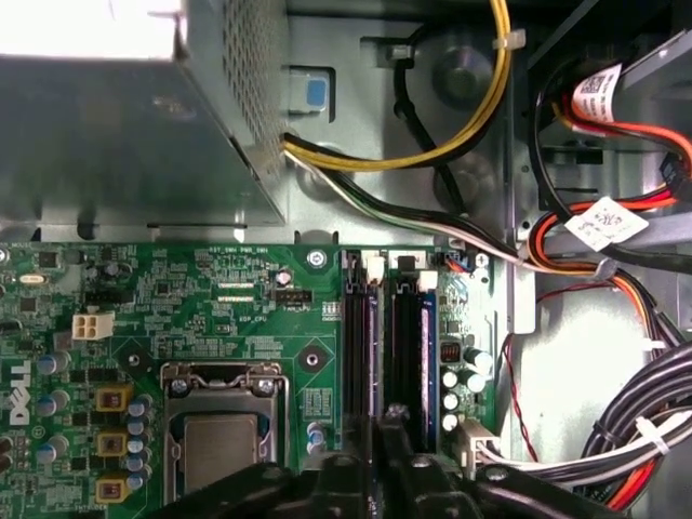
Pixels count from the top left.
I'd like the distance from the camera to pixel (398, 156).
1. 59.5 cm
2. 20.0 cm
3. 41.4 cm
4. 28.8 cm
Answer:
2.
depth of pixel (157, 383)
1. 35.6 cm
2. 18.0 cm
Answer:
2.
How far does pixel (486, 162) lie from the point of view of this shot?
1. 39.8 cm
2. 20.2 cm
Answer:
2.
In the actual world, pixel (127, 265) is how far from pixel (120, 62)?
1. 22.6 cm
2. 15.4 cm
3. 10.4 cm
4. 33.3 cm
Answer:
2.
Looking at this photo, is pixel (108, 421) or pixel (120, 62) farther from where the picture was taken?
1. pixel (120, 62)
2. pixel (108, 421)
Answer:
2.
